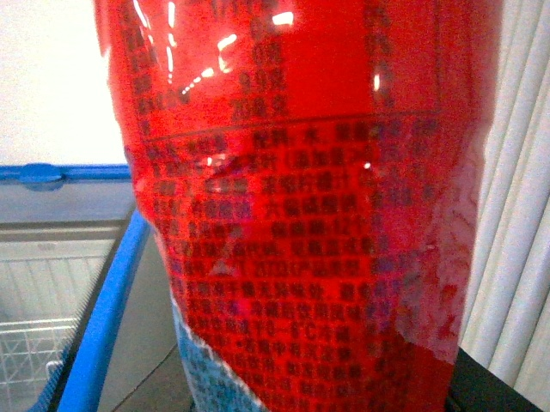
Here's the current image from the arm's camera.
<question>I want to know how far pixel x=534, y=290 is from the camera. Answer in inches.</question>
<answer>16.5</answer>
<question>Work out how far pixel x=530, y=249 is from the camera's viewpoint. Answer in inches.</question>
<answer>16.4</answer>
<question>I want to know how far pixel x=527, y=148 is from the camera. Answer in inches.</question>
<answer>16.2</answer>
